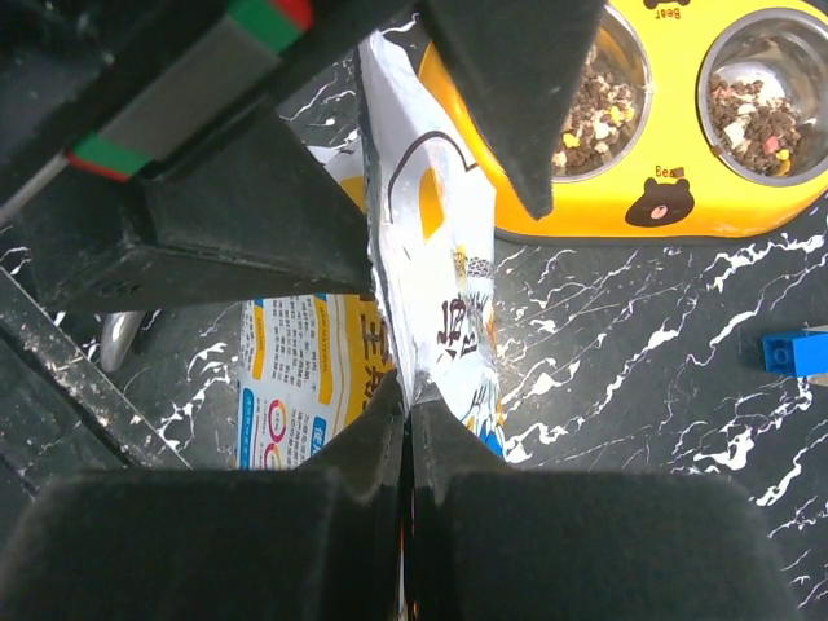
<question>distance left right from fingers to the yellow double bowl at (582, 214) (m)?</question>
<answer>right by 0.13 m</answer>
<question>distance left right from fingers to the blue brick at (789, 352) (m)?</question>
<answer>right by 0.31 m</answer>
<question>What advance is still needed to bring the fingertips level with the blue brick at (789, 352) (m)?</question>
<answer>0.16 m</answer>
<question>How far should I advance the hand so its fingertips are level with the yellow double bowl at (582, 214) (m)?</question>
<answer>0.23 m</answer>
